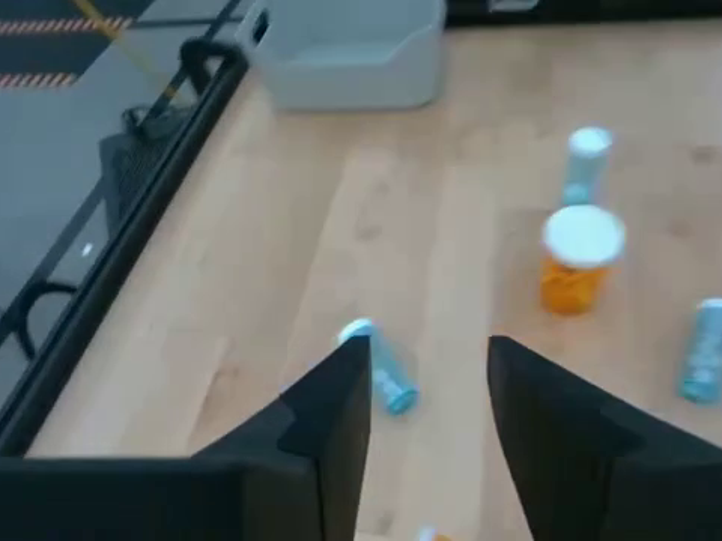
Imagine a barrier running down the right edge of the frame. Which would be nearer to it sideways, the blue bottle @ (x=394, y=389) or the white cap @ (x=582, y=235)?

the white cap

In which direction, right or left, would the white cap @ (x=582, y=235) travel across the frame if it were taken away from the middle?

right

